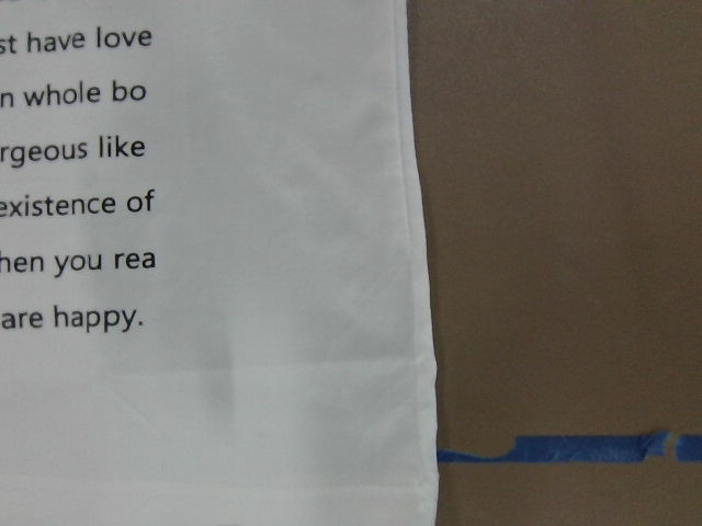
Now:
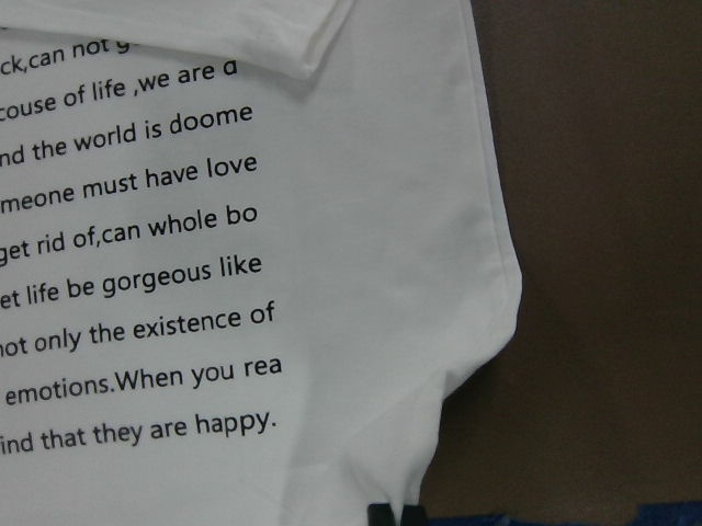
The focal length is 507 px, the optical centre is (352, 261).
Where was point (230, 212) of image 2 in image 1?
[117, 87]
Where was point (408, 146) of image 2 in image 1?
[318, 36]
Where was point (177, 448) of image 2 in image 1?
[29, 341]
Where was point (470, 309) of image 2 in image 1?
[363, 217]
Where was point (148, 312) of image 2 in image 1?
[13, 190]
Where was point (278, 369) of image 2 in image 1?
[151, 264]
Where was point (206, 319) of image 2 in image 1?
[77, 202]
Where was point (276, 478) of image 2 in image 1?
[137, 381]
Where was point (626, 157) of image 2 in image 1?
[542, 74]
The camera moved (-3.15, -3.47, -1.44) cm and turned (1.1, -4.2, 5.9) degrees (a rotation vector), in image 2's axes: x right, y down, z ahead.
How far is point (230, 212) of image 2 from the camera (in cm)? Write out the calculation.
In image 1: (117, 87)
Lens distortion: small
Without the rotation = (117, 87) rotated by (-1.1, 4.2, -5.9) degrees = (147, 125)
Shift in y = 125 - 212 = -87 px
Pixels from centre = 125 - 261 = -136 px
Depth = (focal length × move down - pixels from centre × move ahead) / shift = (507 × (-3.47) - (-136) × (-1.44)) / (-87) = (-1759.29 - 195.84) / (-87) = -1955.13 / (-87) = 22.5 cm
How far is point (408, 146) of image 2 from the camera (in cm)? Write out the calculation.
In image 1: (318, 36)
Lens distortion: small
Without the rotation = (318, 36) rotated by (-1.1, 4.2, -5.9) degrees = (333, 51)
Shift in y = 51 - 146 = -95 px
Pixels from centre = 51 - 261 = -210 px
Depth = (focal length × move down - pixels from centre × move ahead) / shift = (507 × (-3.47) - (-210) × (-1.44)) / (-95) = (-1759.29 - 302.4) / (-95) = -2061.69 / (-95) = 21.7 cm
